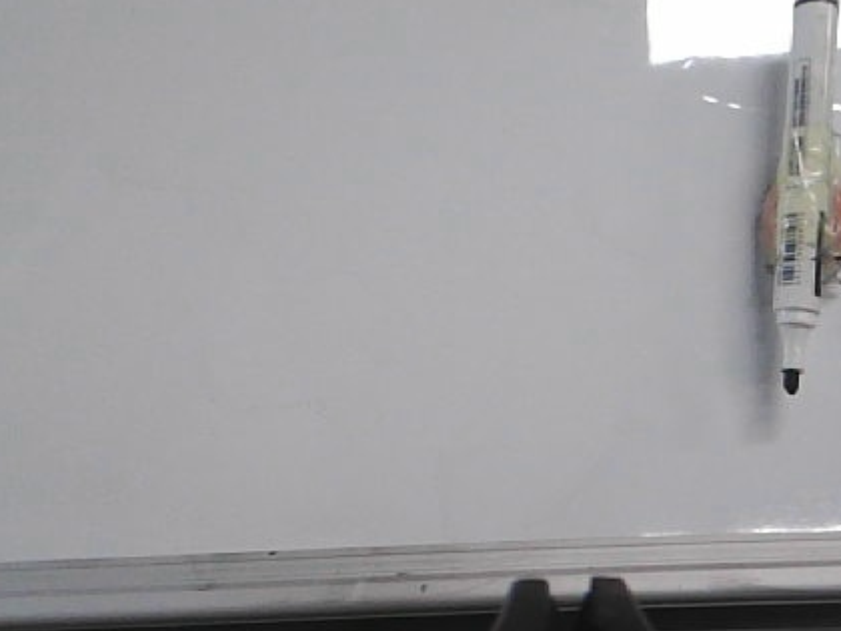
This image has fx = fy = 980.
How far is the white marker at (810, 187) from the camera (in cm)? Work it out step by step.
Physical size ~ 1.9 cm
Edges: (775, 187), (831, 188)
Apparent size = sqrt((831 - 775)**2 + (188 - 187)**2) = 56 px
Depth = focal length * physical size / apparent size = 980 * 1.9 / 56 = 33.2 cm
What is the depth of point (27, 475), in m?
0.32
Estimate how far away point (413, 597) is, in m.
0.30
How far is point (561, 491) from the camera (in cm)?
31.6
